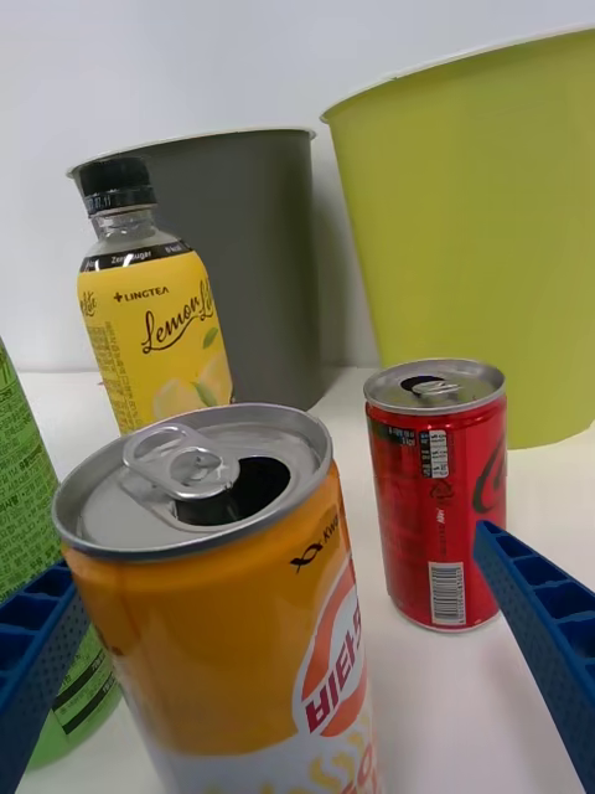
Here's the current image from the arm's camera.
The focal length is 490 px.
**If the orange can at x=224, y=594 and the red can at x=436, y=491 were towed in a line straight toward the camera, would the orange can at x=224, y=594 be in front?**
yes

**Is a leftward sweep from the image centre the one that risks meeting the red can at x=436, y=491?**
no

